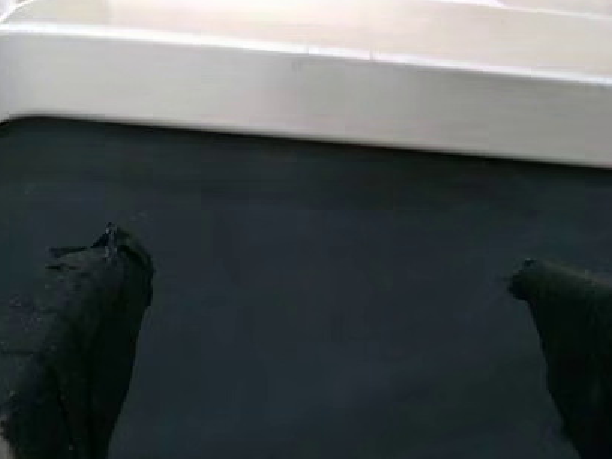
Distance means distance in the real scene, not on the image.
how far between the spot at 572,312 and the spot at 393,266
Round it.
3 in

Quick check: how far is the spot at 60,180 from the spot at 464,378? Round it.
5 in

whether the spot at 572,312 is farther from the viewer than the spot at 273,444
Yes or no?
no

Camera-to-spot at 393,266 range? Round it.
7 in

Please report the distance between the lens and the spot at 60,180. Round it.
7 in

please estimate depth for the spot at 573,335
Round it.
3 in

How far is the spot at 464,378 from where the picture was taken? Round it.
6 in

